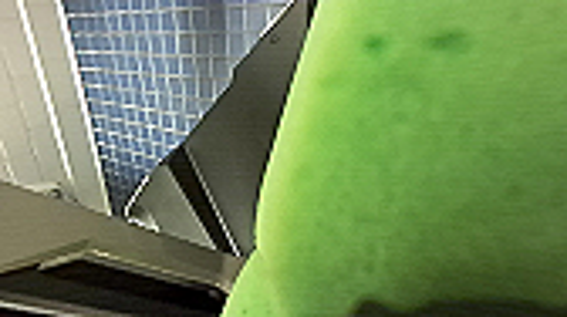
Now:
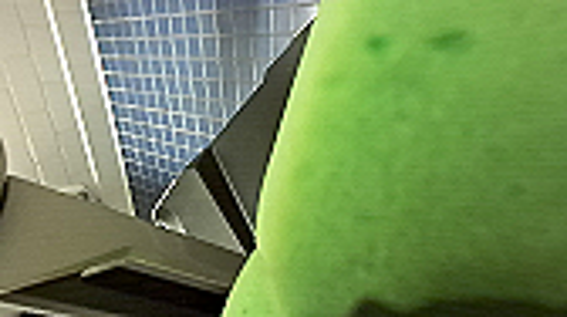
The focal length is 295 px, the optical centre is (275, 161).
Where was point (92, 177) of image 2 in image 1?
[65, 173]
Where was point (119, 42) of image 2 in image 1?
[96, 38]
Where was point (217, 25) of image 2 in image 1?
[193, 22]
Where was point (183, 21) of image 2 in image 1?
[160, 18]
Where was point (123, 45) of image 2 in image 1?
[99, 41]
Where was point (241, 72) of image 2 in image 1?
[217, 69]
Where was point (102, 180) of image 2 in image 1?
[77, 177]
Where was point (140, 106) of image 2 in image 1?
[116, 102]
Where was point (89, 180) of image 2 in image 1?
[62, 176]
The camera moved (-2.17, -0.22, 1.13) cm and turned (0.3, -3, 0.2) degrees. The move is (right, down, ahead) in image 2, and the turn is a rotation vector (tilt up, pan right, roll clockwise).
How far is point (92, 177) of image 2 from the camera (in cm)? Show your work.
In image 1: (65, 173)
Lens distortion: small
Corrected for the turn = (65, 173) rotated by (-0.3, 3, -0.2) degrees = (87, 175)
Shift in x = 87 − 92 = -5 px, too small to triangulate
Estimated depth ≈ 107.0 cm
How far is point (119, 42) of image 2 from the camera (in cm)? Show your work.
In image 1: (96, 38)
Lens distortion: small
Corrected for the turn = (96, 38) rotated by (-0.3, 3, -0.2) degrees = (116, 44)
Shift in x = 116 − 119 = -3 px, too small to triangulate
Estimated depth ≈ 90.9 cm
